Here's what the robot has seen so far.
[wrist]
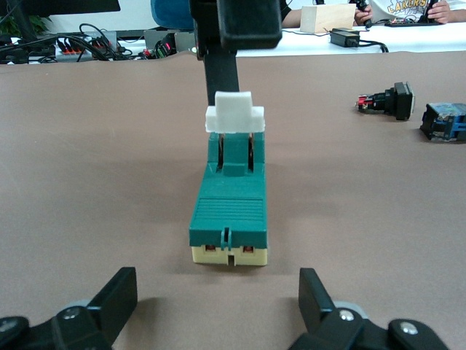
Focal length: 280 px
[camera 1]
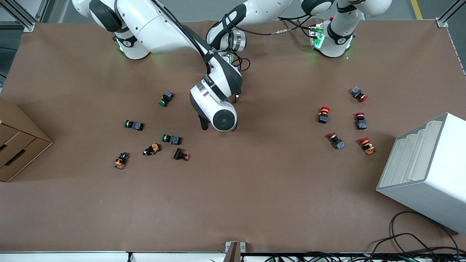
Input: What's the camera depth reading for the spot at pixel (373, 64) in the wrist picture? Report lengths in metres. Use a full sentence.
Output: Measured from the camera, the spot at pixel (373, 64) in the wrist picture is 0.586 metres away.
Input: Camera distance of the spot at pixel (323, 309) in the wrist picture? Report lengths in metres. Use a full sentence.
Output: The spot at pixel (323, 309) in the wrist picture appears at a camera distance of 0.114 metres.
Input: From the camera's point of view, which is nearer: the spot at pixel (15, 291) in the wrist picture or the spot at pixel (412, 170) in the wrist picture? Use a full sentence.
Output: Of the spot at pixel (15, 291) in the wrist picture and the spot at pixel (412, 170) in the wrist picture, nearest the camera position is the spot at pixel (15, 291) in the wrist picture.
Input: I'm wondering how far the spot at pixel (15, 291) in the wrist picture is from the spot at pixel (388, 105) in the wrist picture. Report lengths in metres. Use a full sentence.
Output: The real-world distance between the spot at pixel (388, 105) in the wrist picture and the spot at pixel (15, 291) in the wrist picture is approximately 0.399 metres.
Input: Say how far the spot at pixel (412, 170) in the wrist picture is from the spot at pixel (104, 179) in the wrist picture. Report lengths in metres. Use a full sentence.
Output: The segment joining the spot at pixel (412, 170) in the wrist picture and the spot at pixel (104, 179) in the wrist picture has a length of 0.274 metres.
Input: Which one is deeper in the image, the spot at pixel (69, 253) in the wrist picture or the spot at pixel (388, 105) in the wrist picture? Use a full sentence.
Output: Between the spot at pixel (388, 105) in the wrist picture and the spot at pixel (69, 253) in the wrist picture, the more distant from the lens is the spot at pixel (388, 105) in the wrist picture.
